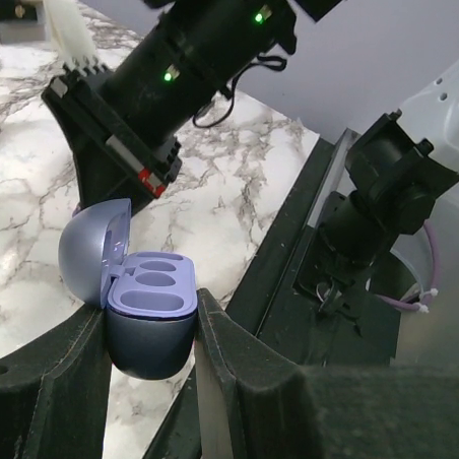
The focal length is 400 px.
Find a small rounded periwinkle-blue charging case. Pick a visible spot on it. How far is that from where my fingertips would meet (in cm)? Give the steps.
Where the fingertips would meet: pixel (154, 298), depth ≈ 14.9 cm
Small rounded periwinkle-blue charging case: pixel (144, 289), depth ≈ 12.0 cm
Ahead = object depth − fingertip depth = 12.0 − 14.9 = -2.9 cm
Right of the fingertips ≈ -0.2 cm
Down from the fingertips ≈ -0.6 cm
Distance = √(ahead² + right² + down²) = √((-2.9)² + (-0.2)² + (-0.6)²) = 3.0 cm
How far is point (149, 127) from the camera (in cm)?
25.1
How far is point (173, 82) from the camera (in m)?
0.234
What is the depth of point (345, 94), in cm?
63.4
